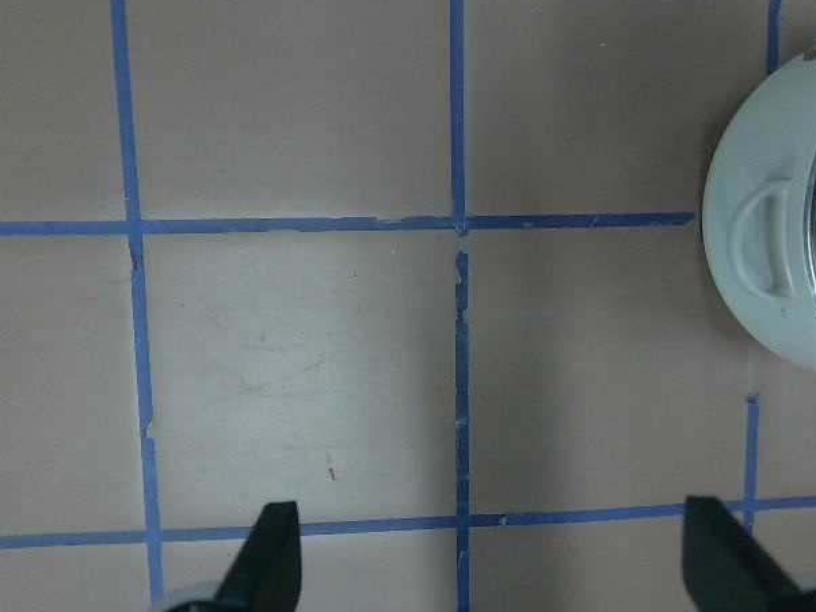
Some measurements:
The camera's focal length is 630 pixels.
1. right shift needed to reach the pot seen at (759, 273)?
yes
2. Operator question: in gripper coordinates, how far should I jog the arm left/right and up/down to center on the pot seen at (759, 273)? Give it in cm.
right 18.5 centimetres; up 4.1 centimetres
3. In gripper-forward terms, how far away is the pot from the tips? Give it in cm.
around 23.6 centimetres
